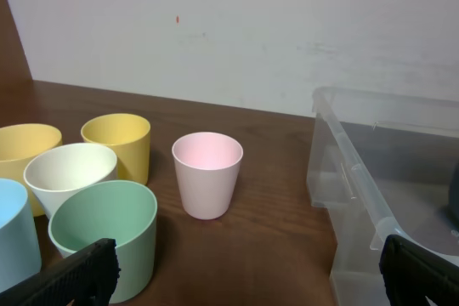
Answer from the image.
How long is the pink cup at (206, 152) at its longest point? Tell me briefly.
About 10.2 centimetres, I think.
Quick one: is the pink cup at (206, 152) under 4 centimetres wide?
nope
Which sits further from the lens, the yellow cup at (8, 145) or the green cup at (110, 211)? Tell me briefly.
That would be the yellow cup.
